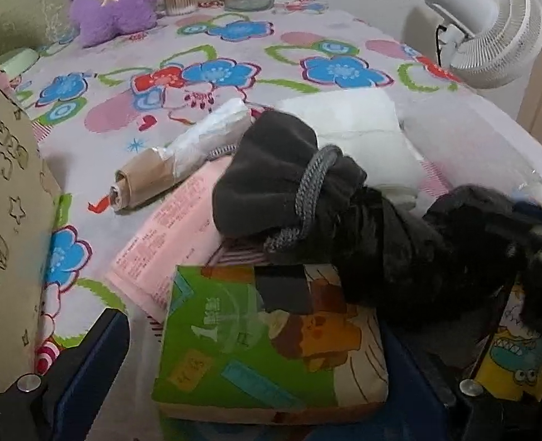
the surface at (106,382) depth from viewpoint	8.8cm.
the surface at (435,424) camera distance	6.5cm.
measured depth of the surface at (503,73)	53.1cm.
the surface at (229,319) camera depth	10.8cm.
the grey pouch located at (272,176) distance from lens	12.6cm.
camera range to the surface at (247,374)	9.6cm.
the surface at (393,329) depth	10.3cm.
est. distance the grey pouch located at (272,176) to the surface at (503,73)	68.3cm.
